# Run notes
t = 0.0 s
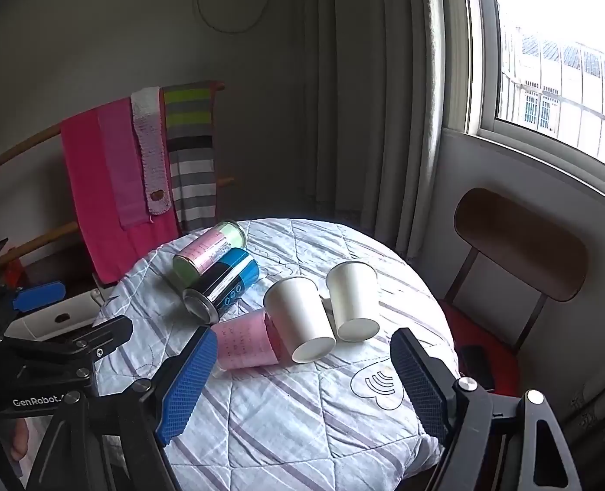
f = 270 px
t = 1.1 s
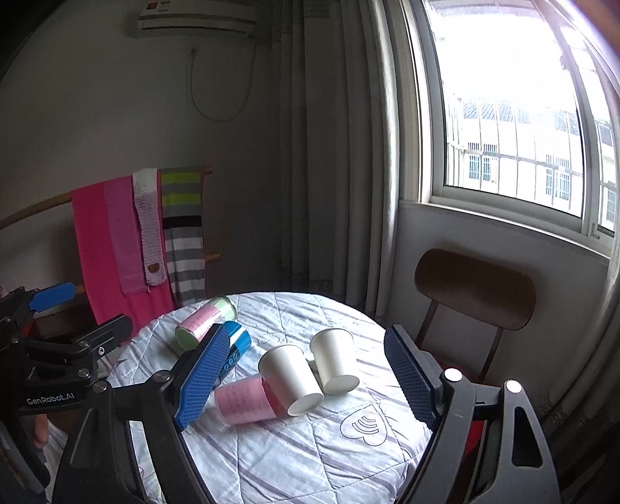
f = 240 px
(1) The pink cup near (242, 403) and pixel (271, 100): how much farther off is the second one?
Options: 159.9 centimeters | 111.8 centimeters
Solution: 111.8 centimeters
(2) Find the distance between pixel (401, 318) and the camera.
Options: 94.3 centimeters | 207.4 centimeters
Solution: 94.3 centimeters
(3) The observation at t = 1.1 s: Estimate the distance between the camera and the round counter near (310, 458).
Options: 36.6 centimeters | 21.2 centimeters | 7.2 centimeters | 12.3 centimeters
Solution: 21.2 centimeters
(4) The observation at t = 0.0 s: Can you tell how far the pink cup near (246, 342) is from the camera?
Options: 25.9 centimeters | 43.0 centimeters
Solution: 25.9 centimeters
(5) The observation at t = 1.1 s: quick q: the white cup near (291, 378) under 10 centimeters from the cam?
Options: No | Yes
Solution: No
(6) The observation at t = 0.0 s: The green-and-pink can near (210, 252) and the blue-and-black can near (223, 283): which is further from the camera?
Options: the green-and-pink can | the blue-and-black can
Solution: the green-and-pink can
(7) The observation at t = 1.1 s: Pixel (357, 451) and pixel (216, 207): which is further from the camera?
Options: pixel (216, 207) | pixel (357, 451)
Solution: pixel (216, 207)
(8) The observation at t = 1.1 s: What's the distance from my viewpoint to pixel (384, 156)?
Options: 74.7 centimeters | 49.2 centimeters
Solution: 74.7 centimeters
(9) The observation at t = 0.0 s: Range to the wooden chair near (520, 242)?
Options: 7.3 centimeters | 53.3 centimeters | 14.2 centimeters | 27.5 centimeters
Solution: 53.3 centimeters
